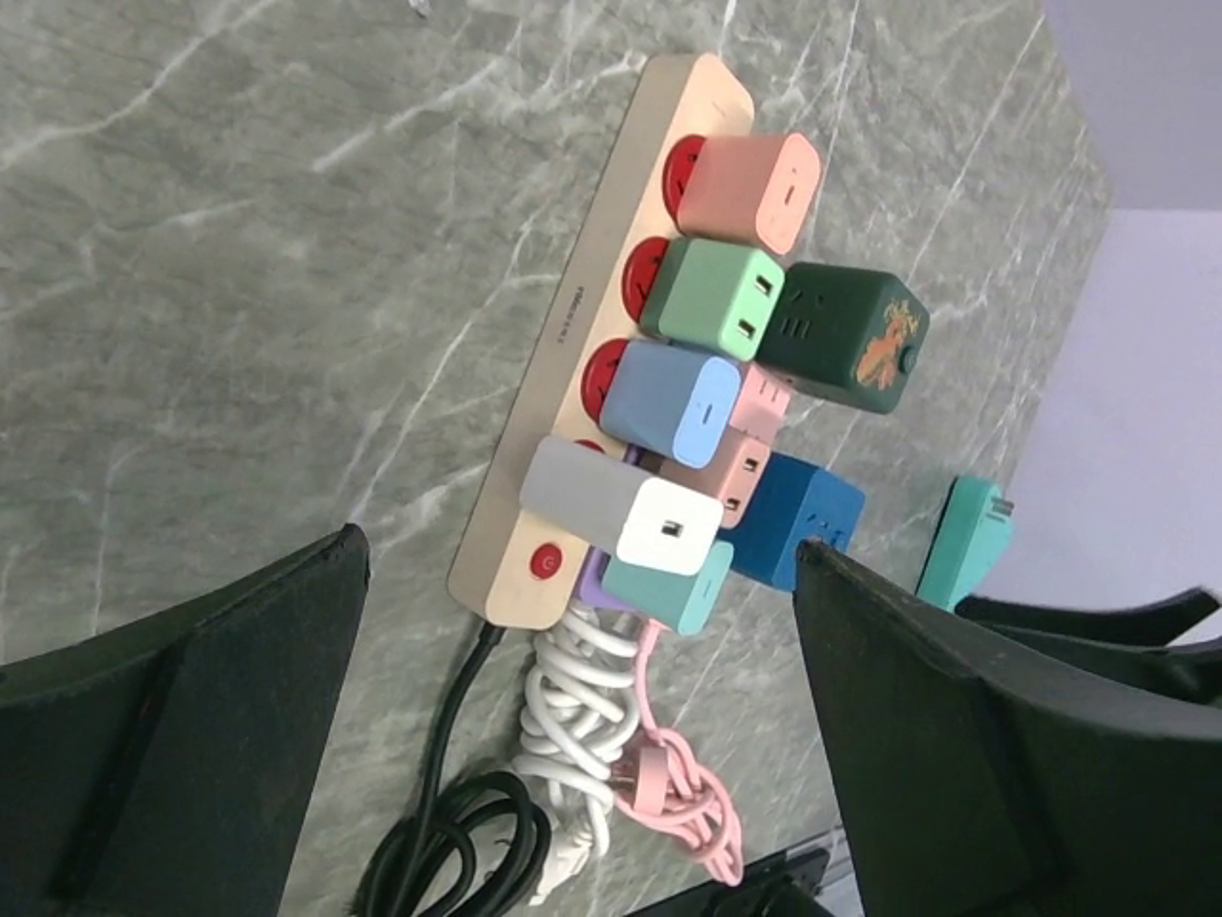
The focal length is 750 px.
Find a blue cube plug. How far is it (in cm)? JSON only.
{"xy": [799, 501], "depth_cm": 33.4}
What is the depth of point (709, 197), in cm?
29.6
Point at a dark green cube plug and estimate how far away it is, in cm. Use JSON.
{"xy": [846, 329], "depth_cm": 33.9}
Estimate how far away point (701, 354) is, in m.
0.298
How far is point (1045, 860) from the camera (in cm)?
6.5
